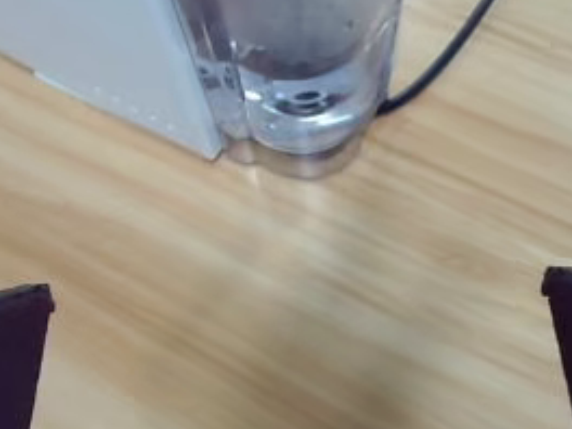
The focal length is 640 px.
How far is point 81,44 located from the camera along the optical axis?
1.070ft

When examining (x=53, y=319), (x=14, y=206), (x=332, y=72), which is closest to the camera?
(x=332, y=72)

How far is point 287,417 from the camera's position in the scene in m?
0.295

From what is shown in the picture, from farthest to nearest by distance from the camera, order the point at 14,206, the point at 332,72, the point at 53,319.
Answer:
the point at 14,206
the point at 53,319
the point at 332,72

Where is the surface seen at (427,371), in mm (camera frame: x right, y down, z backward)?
(68, 74, -299)

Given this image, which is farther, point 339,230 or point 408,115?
point 408,115

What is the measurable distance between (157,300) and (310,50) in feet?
0.474

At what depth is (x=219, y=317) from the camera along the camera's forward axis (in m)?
0.320

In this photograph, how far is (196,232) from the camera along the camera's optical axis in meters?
0.343

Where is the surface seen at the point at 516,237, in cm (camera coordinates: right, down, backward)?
(11.6, 1.2, -32.7)

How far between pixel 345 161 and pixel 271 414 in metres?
0.138

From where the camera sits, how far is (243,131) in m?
0.328

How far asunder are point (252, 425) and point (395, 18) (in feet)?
0.647

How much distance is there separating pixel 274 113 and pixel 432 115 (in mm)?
103

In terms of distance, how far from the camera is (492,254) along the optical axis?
0.323m

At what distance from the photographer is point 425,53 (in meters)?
0.380

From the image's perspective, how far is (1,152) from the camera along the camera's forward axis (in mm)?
376

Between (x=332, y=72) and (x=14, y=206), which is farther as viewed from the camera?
(x=14, y=206)

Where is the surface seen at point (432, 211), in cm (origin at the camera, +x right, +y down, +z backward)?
(7.6, -0.1, -33.7)

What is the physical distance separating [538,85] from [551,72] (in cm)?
1.1

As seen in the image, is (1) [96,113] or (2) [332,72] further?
(1) [96,113]

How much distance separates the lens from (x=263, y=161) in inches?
13.76

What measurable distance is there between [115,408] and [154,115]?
0.152 meters
